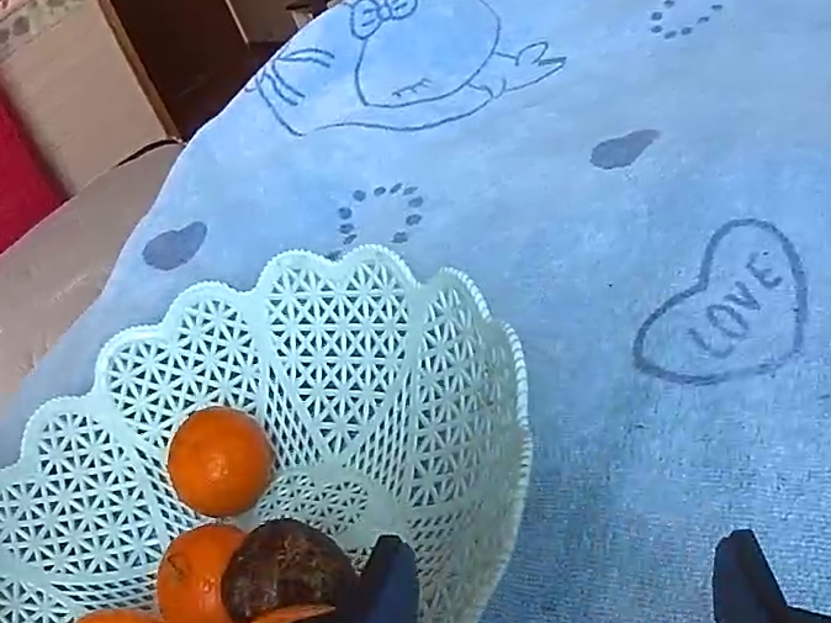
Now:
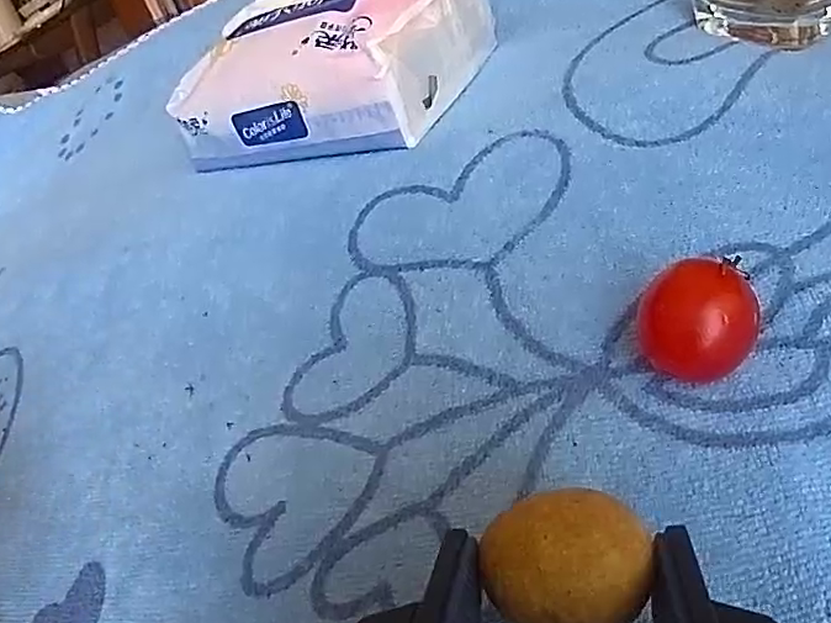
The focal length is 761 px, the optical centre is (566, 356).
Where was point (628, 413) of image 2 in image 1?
out of view
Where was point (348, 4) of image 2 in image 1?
out of view
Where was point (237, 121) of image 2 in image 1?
out of view
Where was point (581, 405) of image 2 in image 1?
out of view
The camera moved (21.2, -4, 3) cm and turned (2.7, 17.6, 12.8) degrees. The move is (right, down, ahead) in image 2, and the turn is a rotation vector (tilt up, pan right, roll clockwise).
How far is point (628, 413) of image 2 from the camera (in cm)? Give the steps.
Match in image 1: out of view, so can't triangulate
Depth ≈ 17.1 cm
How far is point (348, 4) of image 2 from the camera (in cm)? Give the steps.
Match in image 1: out of view, so can't triangulate
Depth ≈ 27.0 cm
